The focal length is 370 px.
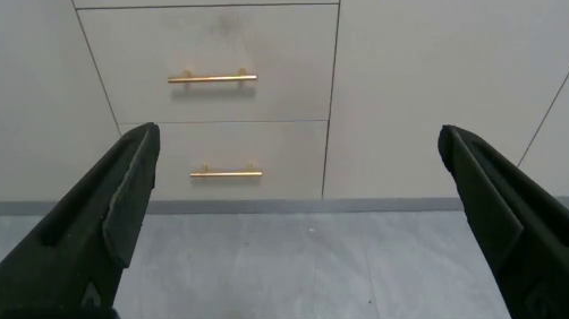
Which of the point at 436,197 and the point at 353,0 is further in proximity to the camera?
the point at 436,197

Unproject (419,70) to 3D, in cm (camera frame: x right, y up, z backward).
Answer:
(24.4, 16.1, -66.3)

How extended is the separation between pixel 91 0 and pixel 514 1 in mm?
664

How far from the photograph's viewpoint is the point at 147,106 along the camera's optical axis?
2.236ft

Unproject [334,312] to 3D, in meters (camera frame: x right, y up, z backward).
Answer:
(0.106, -0.323, -0.791)

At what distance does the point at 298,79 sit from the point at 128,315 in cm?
61.5

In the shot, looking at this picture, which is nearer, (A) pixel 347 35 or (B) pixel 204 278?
(A) pixel 347 35

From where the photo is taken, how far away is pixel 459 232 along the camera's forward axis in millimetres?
905

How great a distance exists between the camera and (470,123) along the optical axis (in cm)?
75.2

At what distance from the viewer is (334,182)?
2.803 ft

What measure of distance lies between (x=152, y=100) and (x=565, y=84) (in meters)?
0.780

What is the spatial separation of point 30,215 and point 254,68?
0.790 metres

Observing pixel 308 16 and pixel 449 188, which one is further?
pixel 449 188

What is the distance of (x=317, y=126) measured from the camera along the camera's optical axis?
0.736 m

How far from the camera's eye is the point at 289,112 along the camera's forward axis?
70.8cm

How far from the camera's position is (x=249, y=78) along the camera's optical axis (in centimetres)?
63.3

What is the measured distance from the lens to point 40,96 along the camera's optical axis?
0.660m

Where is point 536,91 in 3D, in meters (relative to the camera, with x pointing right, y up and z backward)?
(0.484, 0.132, -0.710)

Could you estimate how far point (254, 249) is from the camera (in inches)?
34.67

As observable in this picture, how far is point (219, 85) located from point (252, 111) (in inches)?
3.26

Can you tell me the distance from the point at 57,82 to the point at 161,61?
0.648 feet
